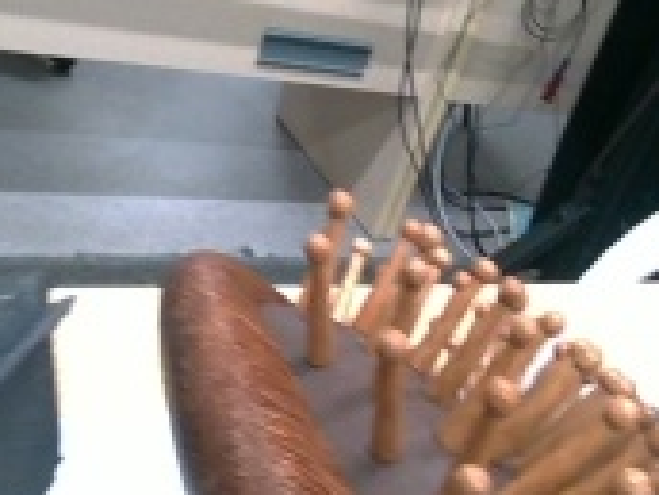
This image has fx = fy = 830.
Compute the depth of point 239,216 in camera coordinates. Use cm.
about 164.8cm

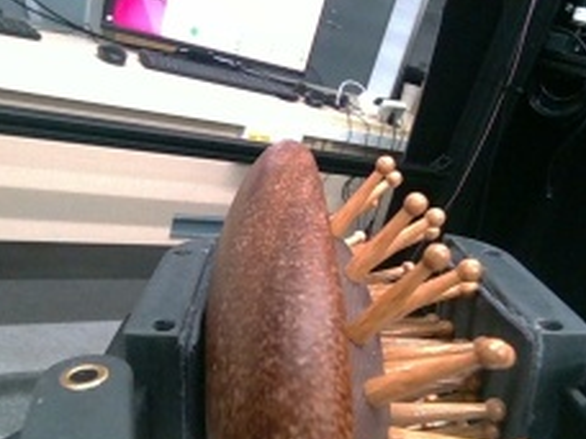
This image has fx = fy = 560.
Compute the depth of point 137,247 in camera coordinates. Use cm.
about 204.6cm

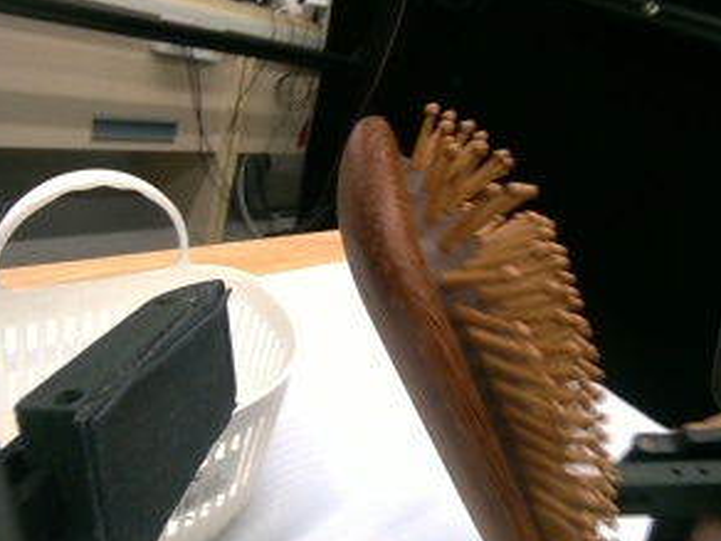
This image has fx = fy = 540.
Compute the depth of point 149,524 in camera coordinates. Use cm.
about 7.2cm

